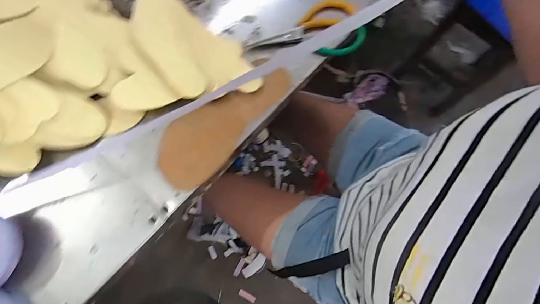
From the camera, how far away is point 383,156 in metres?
0.531

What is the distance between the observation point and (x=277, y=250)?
0.513m

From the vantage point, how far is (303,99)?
643mm

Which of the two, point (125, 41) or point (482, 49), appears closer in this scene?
point (125, 41)

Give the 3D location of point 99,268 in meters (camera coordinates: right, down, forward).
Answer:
(-0.238, 0.161, 0.360)

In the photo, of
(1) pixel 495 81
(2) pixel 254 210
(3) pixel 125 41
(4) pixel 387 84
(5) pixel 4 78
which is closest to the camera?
(5) pixel 4 78

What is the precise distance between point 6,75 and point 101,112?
11.7 centimetres

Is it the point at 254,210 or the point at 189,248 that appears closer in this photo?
the point at 254,210

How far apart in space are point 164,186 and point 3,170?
228 millimetres

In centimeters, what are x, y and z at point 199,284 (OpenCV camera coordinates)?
(-27.0, 50.1, 100.3)

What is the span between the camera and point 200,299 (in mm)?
990

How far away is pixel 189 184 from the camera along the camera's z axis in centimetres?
39.8

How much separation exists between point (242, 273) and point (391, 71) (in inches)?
42.82

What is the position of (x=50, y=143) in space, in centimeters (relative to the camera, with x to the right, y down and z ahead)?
(-32.8, -1.3, 38.5)

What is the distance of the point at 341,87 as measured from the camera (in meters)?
1.277

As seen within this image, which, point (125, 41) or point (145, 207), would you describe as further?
point (125, 41)

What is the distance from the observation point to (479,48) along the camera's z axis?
51.14 inches

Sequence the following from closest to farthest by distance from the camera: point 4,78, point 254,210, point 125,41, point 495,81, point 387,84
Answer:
point 4,78, point 125,41, point 254,210, point 495,81, point 387,84

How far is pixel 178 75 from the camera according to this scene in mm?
419

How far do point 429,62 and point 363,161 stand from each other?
2.649 feet

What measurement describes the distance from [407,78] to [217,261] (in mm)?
1134

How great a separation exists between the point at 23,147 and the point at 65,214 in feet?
0.373

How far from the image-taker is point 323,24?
18.62 inches
